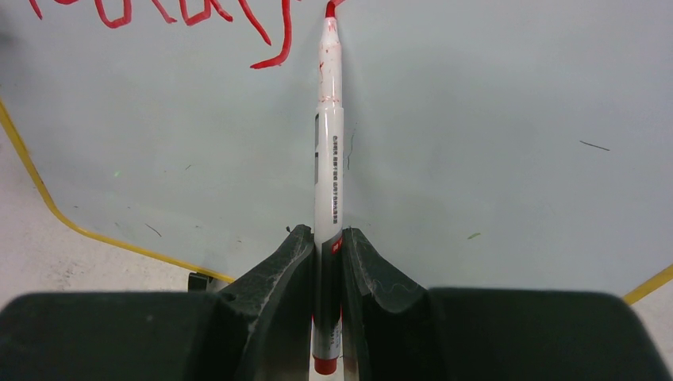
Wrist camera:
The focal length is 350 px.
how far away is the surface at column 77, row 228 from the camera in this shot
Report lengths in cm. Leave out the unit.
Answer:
24.4
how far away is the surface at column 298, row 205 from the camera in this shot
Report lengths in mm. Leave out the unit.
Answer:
183
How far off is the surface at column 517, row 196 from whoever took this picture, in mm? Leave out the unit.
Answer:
150
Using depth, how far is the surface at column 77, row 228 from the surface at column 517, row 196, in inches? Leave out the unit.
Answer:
11.1
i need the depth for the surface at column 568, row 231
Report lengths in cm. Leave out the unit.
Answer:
15.6
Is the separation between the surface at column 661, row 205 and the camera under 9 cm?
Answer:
no
